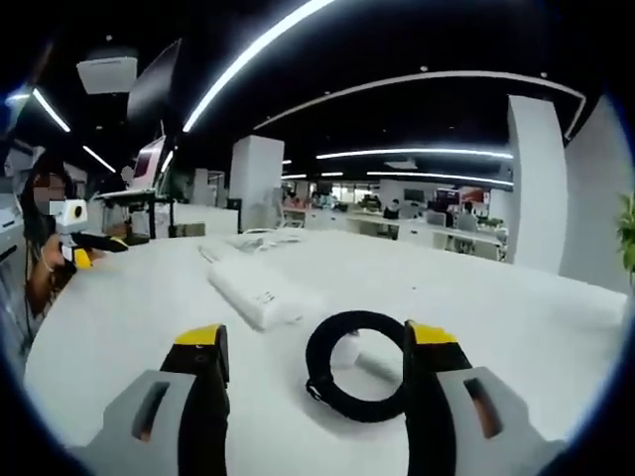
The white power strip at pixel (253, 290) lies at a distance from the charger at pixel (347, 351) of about 16.0 centimeters.
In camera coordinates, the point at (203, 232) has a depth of 200.0 centimeters.
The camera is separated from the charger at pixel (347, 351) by 16.1 centimeters.
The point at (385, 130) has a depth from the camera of 387.4 centimeters.
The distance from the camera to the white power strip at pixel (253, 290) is 27.2 centimeters.
